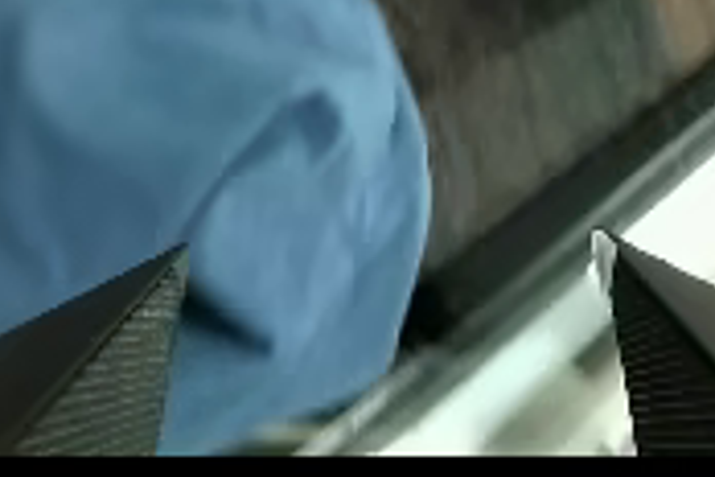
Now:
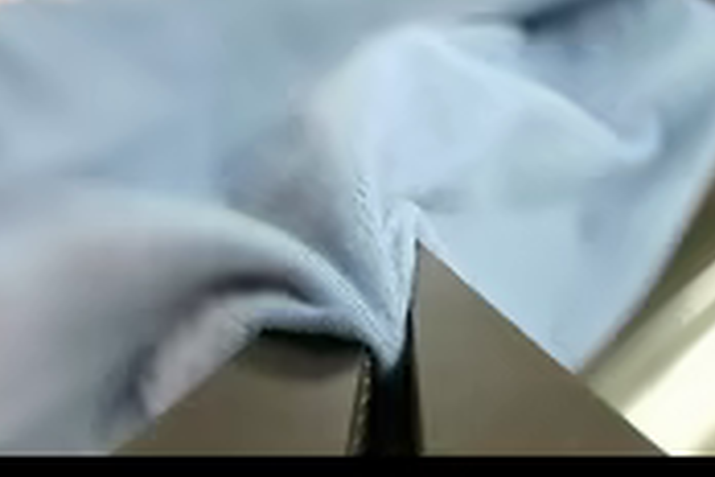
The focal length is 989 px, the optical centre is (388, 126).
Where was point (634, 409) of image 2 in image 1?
[547, 313]
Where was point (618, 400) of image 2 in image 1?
[535, 307]
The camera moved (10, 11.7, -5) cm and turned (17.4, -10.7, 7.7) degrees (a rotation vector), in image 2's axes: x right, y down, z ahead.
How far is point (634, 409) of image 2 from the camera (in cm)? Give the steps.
Match in image 1: (547, 313)
Lens distortion: small
Without the rotation = (547, 313) rotated by (-17.4, 10.7, -7.7) degrees = (827, 633)
Shift in y = 633 - 409 = 224 px
Pixels from centre = 633 - 126 = 507 px
Depth = (focal length × move down - pixels from centre × move ahead) / shift = (989 × 11.7 - 507 × (-5)) / 224 = (11571.3 - (-2535)) / 224 = 14106.3 / 224 = 63.0 cm
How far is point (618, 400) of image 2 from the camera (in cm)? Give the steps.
Match in image 1: (535, 307)
Lens distortion: small
Without the rotation = (535, 307) rotated by (-17.4, 10.7, -7.7) degrees = (811, 626)
Shift in y = 626 - 400 = 226 px
Pixels from centre = 626 - 126 = 500 px
Depth = (focal length × move down - pixels from centre × move ahead) / shift = (989 × 11.7 - 500 × (-5)) / 226 = (11571.3 - (-2500)) / 226 = 14071.3 / 226 = 62.3 cm
